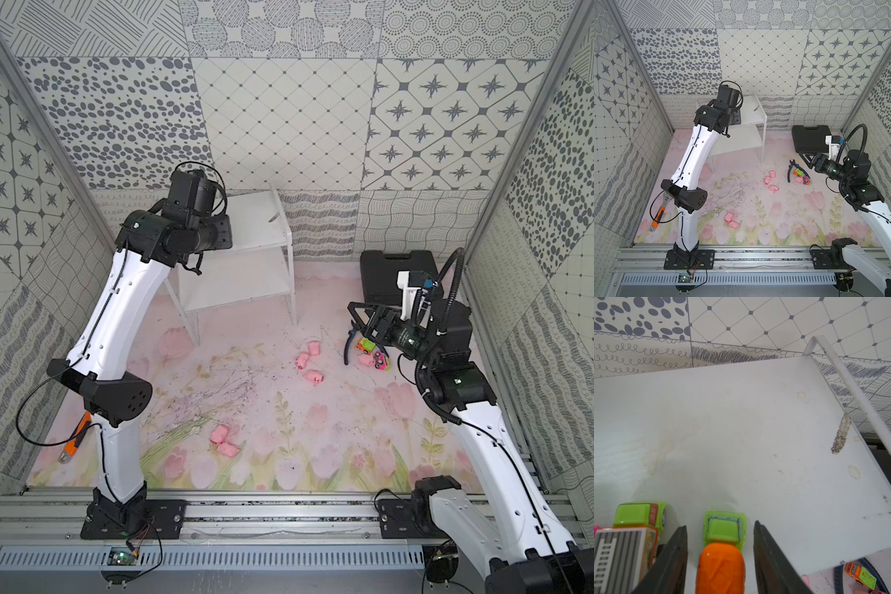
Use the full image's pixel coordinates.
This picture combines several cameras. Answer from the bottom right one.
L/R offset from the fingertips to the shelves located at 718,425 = Left: 0.1 in.
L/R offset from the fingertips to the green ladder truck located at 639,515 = Left: 1.9 in.
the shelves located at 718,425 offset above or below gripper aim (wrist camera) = Up: 1.1 in.
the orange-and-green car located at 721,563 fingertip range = 0.6 in.
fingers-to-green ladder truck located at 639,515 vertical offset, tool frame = Up: 0.3 in.
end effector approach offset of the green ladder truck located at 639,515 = 0.3 in.
